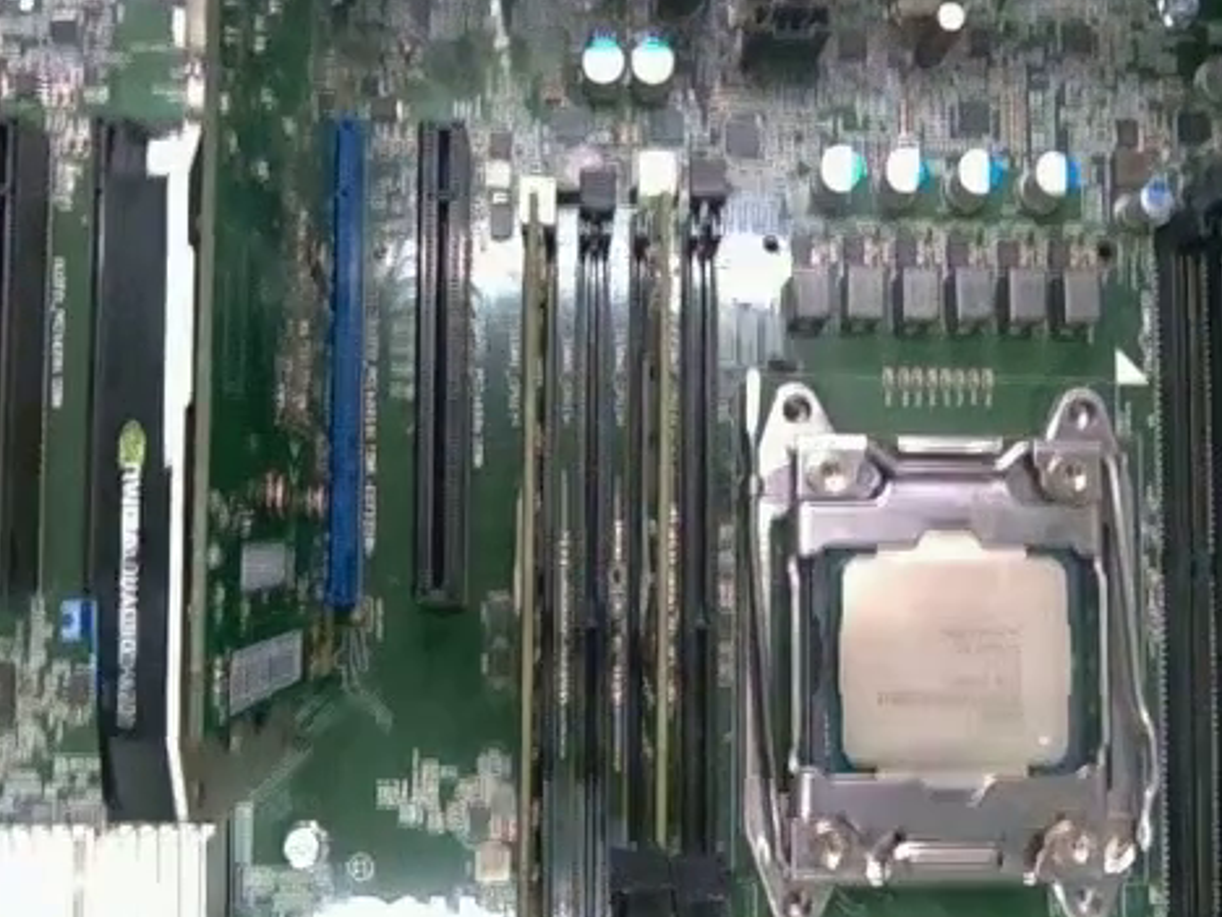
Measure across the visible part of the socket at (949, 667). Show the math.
Real size ≈ 8.4 cm
Endpoints: (948, 885), (951, 436)
Size in pixels = √((951 − 948)² + (885 − 436)²) = 449 px
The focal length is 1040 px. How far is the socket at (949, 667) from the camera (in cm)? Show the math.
Distance = focal length × real size / size in pixels = 1040 × 8.4 / 449 = 19.5 cm
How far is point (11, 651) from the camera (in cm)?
19.4
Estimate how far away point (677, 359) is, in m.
0.199
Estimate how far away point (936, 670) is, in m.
0.191
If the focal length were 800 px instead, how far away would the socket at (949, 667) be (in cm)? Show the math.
Distance = focal length × real size / size in pixels = 800 × 8.4 / 449 = 15.0 cm
